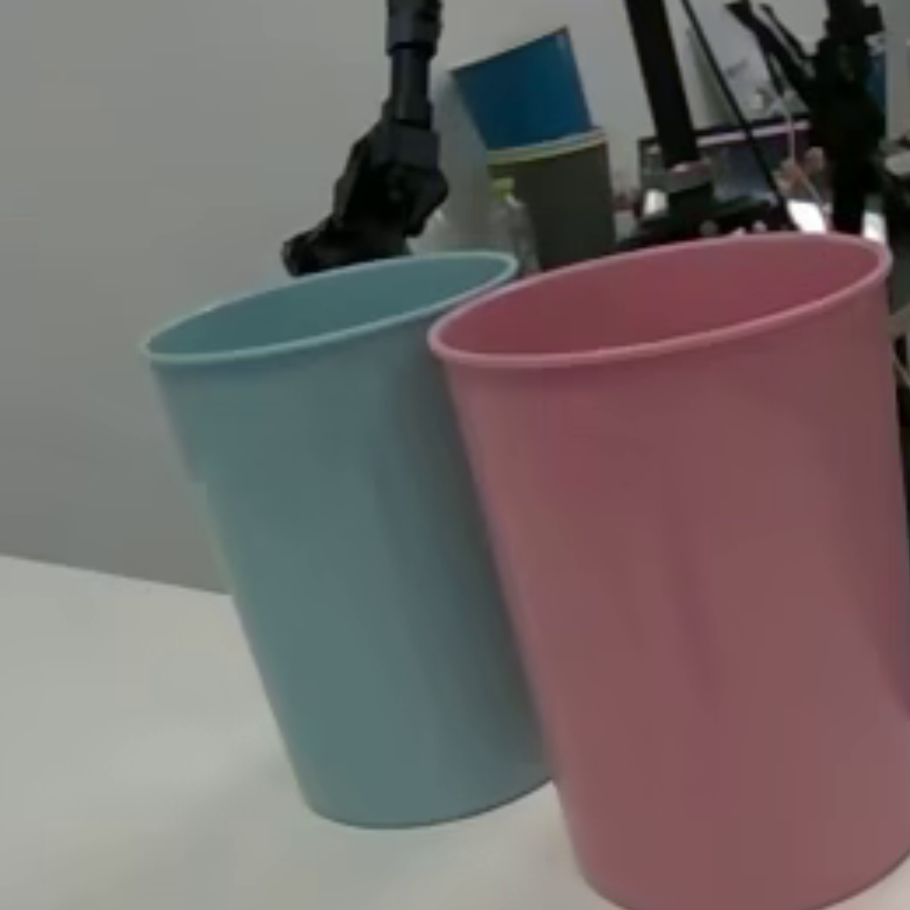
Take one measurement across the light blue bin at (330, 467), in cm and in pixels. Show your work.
Physical size ≈ 26.1 cm
Opposite edges: (328, 275), (363, 824)
Apparent size = √((363 − 328)² + (824 − 275)²) = 550 px
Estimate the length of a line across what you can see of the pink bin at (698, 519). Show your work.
Physical size ≈ 13.9 cm
Opposite edges: (516, 617), (903, 552)
Apparent size = √((903 − 516)² + (617 − 552)²) = 392 px
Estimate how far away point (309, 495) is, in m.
0.543
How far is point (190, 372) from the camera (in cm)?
53.1
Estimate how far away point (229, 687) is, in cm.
78.8
